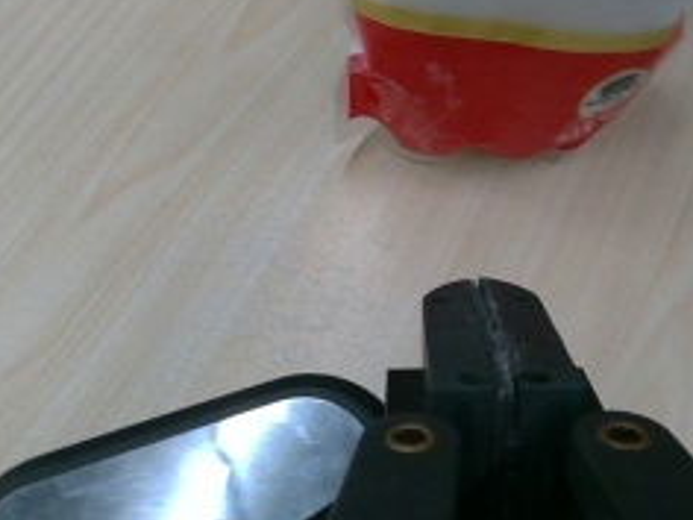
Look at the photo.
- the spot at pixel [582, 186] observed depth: 0.214 m
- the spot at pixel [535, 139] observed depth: 0.199 m
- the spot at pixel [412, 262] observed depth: 0.210 m
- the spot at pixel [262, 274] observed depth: 0.216 m
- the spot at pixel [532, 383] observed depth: 0.081 m
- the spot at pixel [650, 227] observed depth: 0.203 m
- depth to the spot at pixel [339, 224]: 0.220 m
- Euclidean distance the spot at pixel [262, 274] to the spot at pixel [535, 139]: 0.099 m
